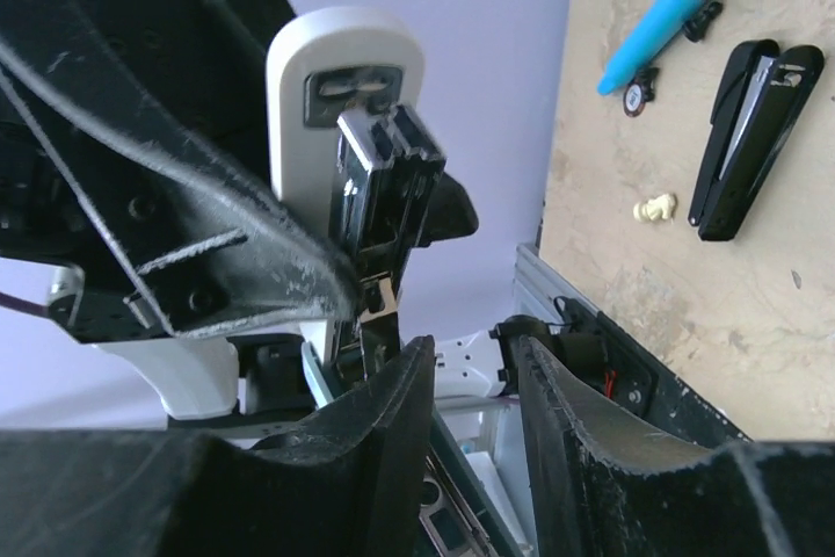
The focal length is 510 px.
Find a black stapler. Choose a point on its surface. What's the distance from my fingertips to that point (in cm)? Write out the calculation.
Where the fingertips would meet: at (470, 374), depth ≈ 14.8 cm
Black stapler: at (769, 80), depth ≈ 34.9 cm
Ahead = object depth − fingertip depth = 34.9 − 14.8 = 20.1 cm
Right of the fingertips ≈ 20.7 cm
Down from the fingertips ≈ -16.9 cm
Distance = √(ahead² + right² + down²) = √(20.1² + 20.7² + (-16.9)²) = 33.4 cm
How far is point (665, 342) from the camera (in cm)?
51.8
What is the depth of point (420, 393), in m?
0.116
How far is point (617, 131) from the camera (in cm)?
57.7
